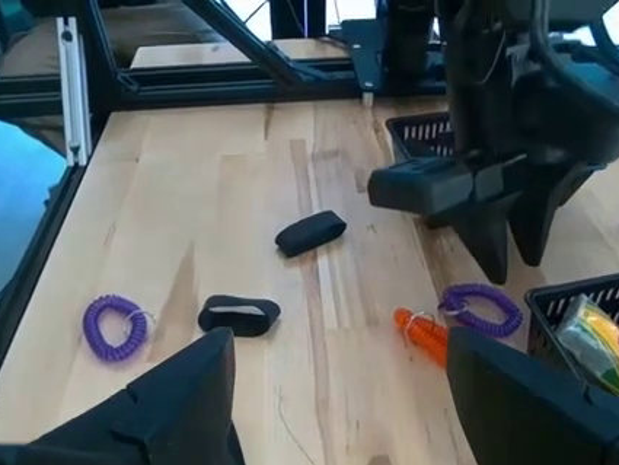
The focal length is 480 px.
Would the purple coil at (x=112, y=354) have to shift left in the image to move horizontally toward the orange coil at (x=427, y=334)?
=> No.
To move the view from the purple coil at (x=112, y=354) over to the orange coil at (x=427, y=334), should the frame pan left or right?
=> Right.
